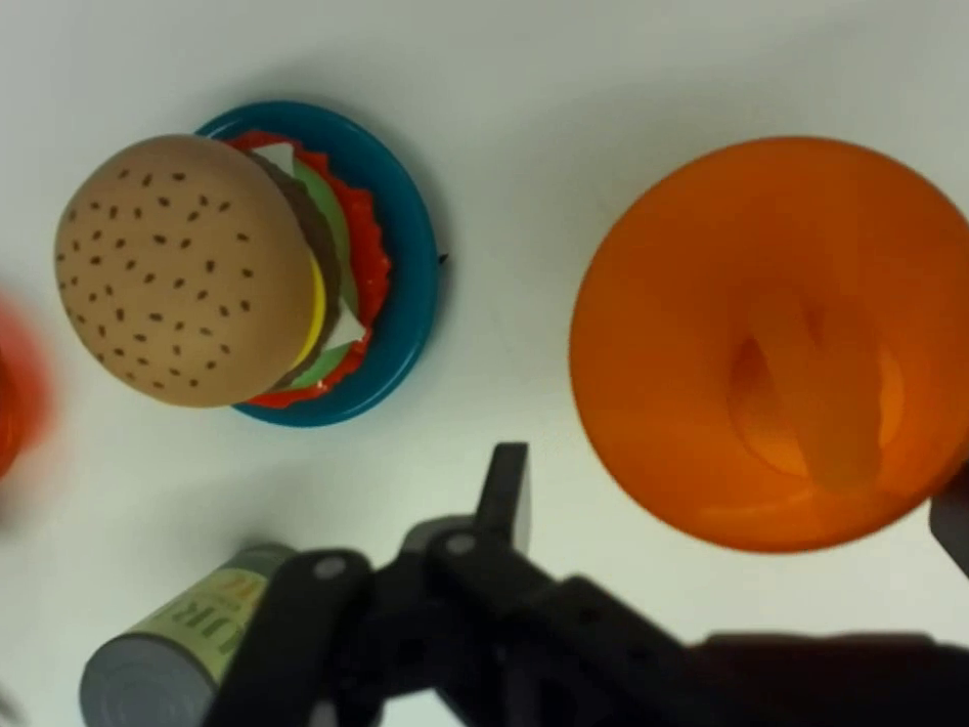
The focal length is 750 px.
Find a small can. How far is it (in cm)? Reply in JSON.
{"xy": [153, 674], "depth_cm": 20.2}
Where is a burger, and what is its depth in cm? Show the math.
Position in the image: (222, 262)
Opposite edges: (222, 141), (222, 404)
Size in the image = 404 - 141 = 263 px
Real size: about 6.5 cm
Depth = focal length * real size / size in the image = 750 * 6.5 / 263 = 18.5 cm
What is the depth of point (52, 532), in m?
0.276
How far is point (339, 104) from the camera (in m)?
0.228
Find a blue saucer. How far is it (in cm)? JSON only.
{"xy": [362, 165], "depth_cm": 22.0}
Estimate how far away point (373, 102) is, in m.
0.226
